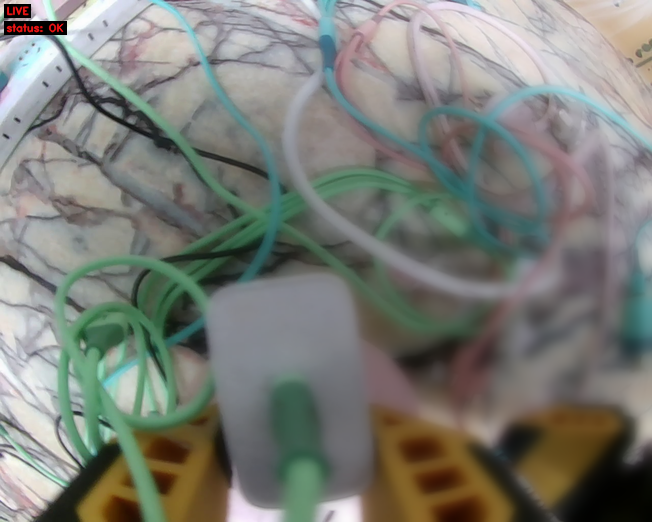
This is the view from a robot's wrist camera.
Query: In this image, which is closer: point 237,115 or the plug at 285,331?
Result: the plug at 285,331
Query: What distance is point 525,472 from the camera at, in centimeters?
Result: 10.1 cm
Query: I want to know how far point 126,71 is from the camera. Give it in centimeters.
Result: 16.5 cm
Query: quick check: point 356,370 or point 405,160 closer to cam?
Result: point 356,370
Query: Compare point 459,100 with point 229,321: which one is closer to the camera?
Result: point 229,321
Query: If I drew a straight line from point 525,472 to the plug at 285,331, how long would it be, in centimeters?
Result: 14.3 cm
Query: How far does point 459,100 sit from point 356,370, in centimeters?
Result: 17.7 cm
